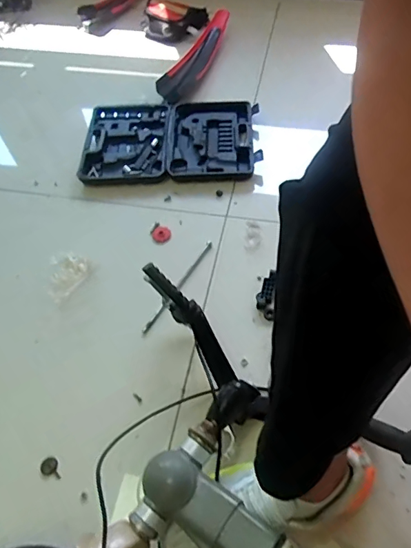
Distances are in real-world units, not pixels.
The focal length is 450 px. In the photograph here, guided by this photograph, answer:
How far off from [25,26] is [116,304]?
1014mm

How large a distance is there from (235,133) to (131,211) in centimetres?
31.1

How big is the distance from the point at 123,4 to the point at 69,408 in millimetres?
1252

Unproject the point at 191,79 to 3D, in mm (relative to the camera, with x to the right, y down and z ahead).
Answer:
(-37, -506, 1131)

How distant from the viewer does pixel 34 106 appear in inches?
54.89

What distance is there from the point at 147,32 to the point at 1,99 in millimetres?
469

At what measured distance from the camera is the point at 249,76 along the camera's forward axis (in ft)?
3.783

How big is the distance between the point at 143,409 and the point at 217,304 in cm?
21.0

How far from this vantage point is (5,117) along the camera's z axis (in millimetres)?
1378

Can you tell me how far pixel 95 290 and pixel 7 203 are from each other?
0.327m

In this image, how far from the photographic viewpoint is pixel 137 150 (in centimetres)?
99.7

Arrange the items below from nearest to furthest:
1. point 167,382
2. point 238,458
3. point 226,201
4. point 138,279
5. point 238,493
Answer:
point 238,493
point 238,458
point 167,382
point 138,279
point 226,201

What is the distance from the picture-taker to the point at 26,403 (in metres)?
0.737

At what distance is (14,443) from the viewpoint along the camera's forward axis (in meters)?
0.707

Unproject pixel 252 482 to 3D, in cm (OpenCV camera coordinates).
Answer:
(5.8, 24.6, 56.1)

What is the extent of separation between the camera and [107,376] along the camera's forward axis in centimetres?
74.3

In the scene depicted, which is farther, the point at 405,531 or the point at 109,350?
the point at 109,350

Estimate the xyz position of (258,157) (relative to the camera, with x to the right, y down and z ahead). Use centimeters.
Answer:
(11.5, -25.4, 95.2)

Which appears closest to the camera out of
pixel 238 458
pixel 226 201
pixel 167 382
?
pixel 238 458

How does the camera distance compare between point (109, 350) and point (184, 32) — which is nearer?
point (109, 350)

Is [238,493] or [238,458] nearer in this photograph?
[238,493]

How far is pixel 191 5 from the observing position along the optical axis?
1.306 meters

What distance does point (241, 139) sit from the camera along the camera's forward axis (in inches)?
39.53
